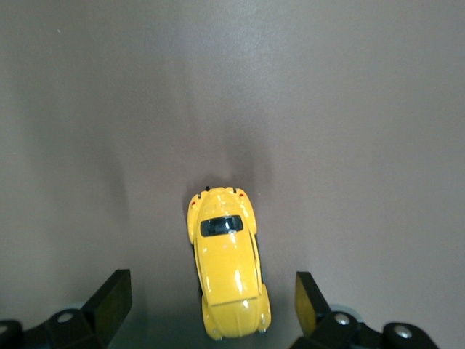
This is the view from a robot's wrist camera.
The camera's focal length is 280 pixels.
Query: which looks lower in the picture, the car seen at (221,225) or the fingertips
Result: the fingertips
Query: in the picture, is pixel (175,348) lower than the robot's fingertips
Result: yes
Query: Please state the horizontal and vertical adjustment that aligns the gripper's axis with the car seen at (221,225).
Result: right by 0.3 cm, up by 2.8 cm
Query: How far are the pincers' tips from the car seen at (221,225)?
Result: 3.1 cm
